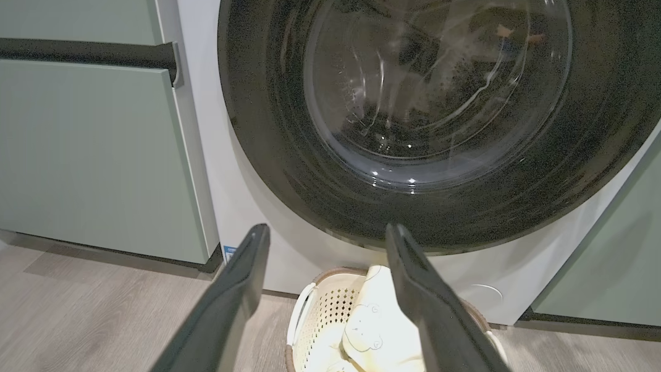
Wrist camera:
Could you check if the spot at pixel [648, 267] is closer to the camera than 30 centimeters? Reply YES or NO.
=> NO
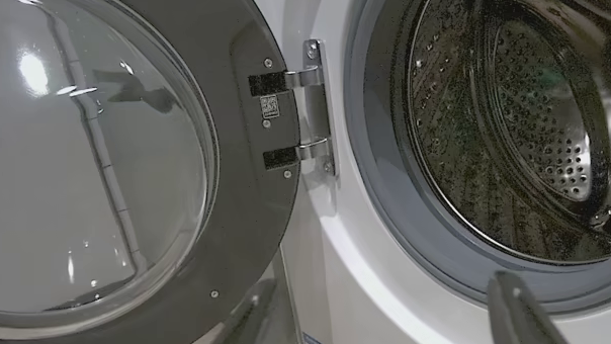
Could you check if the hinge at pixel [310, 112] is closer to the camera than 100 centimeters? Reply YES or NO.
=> YES
